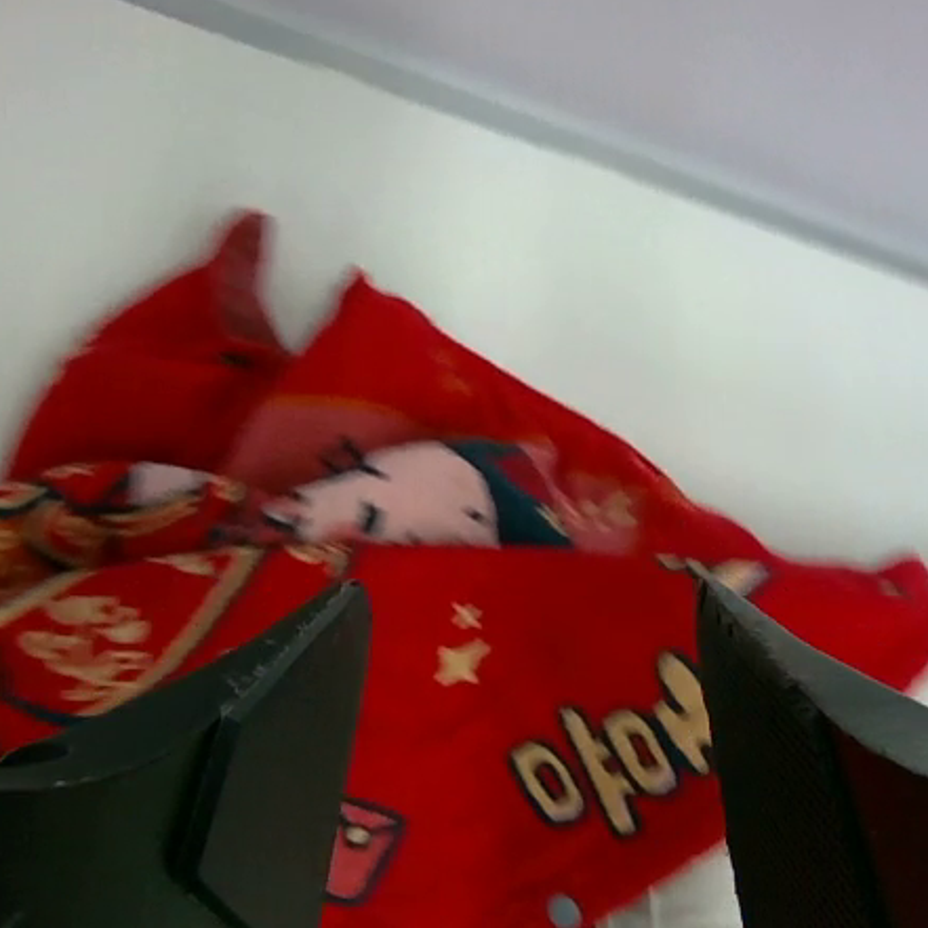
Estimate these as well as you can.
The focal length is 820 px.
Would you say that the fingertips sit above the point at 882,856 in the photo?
Yep.

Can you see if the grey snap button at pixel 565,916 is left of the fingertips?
Nope.

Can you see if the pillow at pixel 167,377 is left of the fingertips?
Yep.

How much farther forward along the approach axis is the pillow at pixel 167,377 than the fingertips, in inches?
8.1

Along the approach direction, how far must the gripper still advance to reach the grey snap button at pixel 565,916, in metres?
0.007

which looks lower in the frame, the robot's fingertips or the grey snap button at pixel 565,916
The grey snap button at pixel 565,916.

